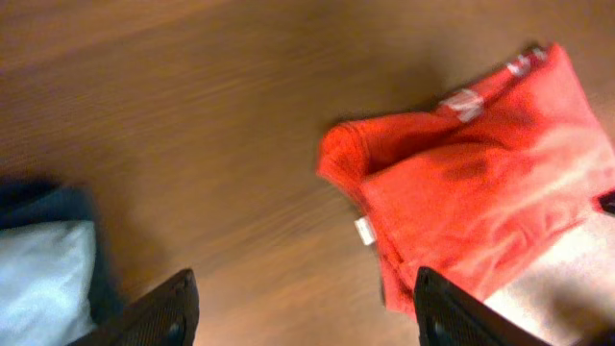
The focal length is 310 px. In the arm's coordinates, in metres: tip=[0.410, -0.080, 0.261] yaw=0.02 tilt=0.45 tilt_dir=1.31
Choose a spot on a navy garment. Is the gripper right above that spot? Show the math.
Navy garment: pixel (36, 202)
Spot straight below the gripper: (276, 196)
Offset right in the picture ≈ -0.226 m
Offset up in the picture ≈ -0.001 m
Picture right, in the arm's axes = (cos(yaw), sin(yaw)) = (cos(0.02), sin(0.02)) = (1.000, 0.020)
Picture up, in the arm's axes = (-sin(yaw), cos(yaw)) = (-0.020, 1.000)
Move = offset right × picture right + offset up × picture up = -0.226 × (1.000, 0.020) + (-0.001) × (-0.020, 1.000) = (-0.226, -0.006) m
Target = tip + move = (0.410, -0.080) + (-0.226, -0.006) = (0.184, -0.086) m
Length of the move = √((-0.226)² + (-0.006)²) = 0.226 m
Lined up (within 0.02 m)? 0.226 ≥ 0.02, so no
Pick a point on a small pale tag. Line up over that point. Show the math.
Small pale tag: pixel (361, 224)
Spot straight below the gripper: (276, 196)
Offset right in the picture ≈ 0.103 m
Offset up in the picture ≈ -0.034 m
Picture right, in the arm's axes = (cos(yaw), sin(yaw)) = (cos(0.02), sin(0.02)) = (1.000, 0.020)
Picture up, in the arm's axes = (-sin(yaw), cos(yaw)) = (-0.020, 1.000)
Move = offset right × picture right + offset up × picture up = 0.103 × (1.000, 0.020) + (-0.034) × (-0.020, 1.000) = (0.104, -0.032) m
Target = tip + move = (0.410, -0.080) + (0.104, -0.032) = (0.514, -0.112) m
Length of the move = √(0.104² + (-0.032)²) = 0.109 m
Lined up before moving (within 0.02 m)? 0.109 ≥ 0.02, so no
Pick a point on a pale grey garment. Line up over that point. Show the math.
Pale grey garment: pixel (48, 250)
Spot straight below the gripper: (276, 196)
Offset right in the picture ≈ -0.190 m
Offset up in the picture ≈ -0.037 m
Picture right, in the arm's axes = (cos(yaw), sin(yaw)) = (cos(0.02), sin(0.02)) = (1.000, 0.020)
Picture up, in the arm's axes = (-sin(yaw), cos(yaw)) = (-0.020, 1.000)
Move = offset right × picture right + offset up × picture up = -0.190 × (1.000, 0.020) + (-0.037) × (-0.020, 1.000) = (-0.189, -0.041) m
Target = tip + move = (0.410, -0.080) + (-0.189, -0.041) = (0.221, -0.121) m
Length of the move = √((-0.189)² + (-0.041)²) = 0.193 m
Lined up before moving (within 0.02 m)? 0.193 ≥ 0.02, so no
